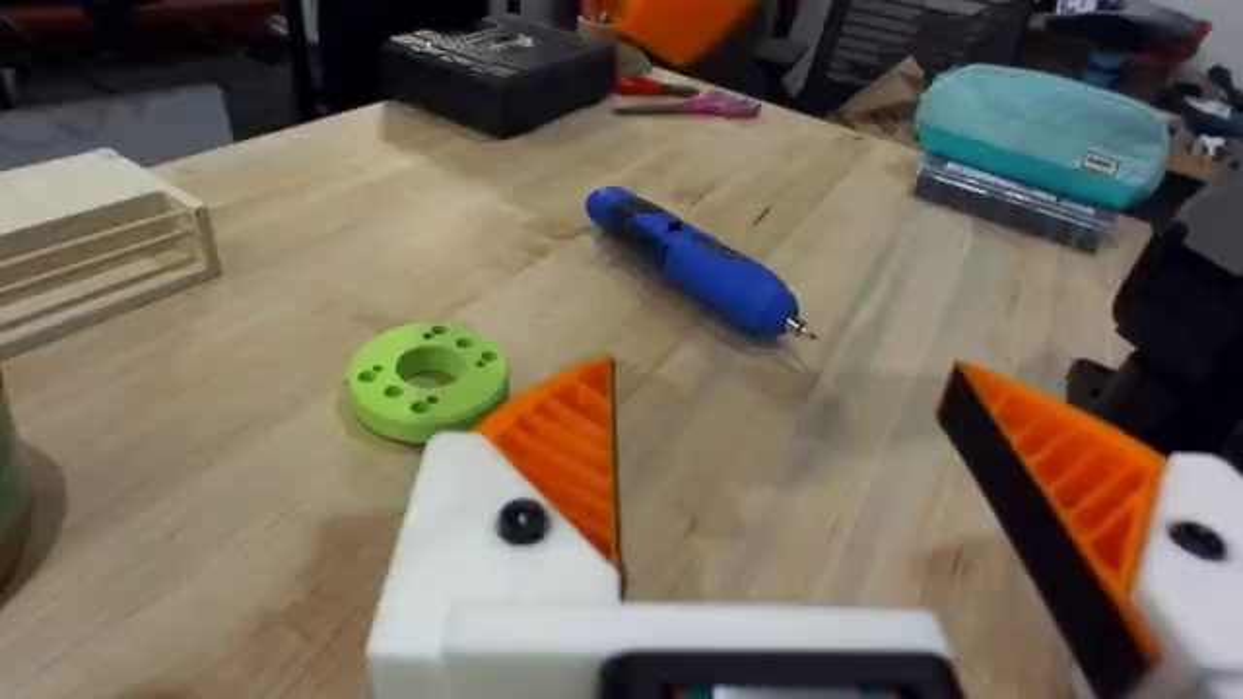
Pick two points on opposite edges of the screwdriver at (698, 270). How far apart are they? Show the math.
True size ≈ 4.3 cm
Opposite edges: (684, 292), (718, 242)
Size in pixels = √((718 - 684)² + (292 - 242)²) = 60 px
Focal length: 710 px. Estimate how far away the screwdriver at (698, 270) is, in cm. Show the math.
Depth = focal length · true size / size in pixels = 710 · 4.3 / 60 = 50.9 cm
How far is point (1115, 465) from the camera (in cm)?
13.8
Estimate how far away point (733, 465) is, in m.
0.40
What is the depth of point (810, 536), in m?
0.37
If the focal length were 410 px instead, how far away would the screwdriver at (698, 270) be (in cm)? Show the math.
Depth = focal length · true size / size in pixels = 410 · 4.3 / 60 = 29.4 cm
